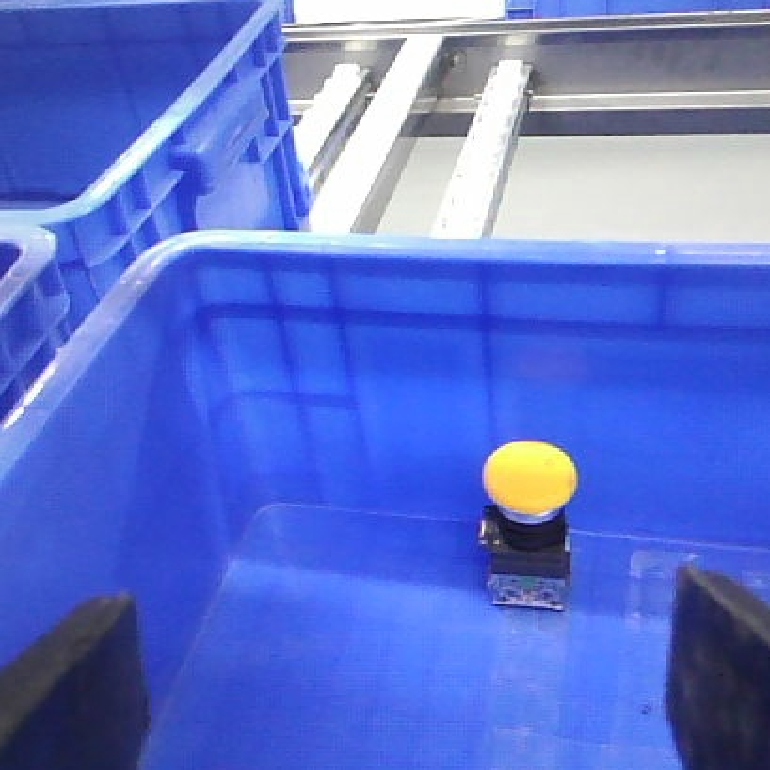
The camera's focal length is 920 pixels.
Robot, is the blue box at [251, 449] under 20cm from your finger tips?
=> no
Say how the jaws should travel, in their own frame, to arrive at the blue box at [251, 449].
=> 6.7cm left / 10.5cm down / 30.5cm forward
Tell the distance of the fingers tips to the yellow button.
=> 25.2cm
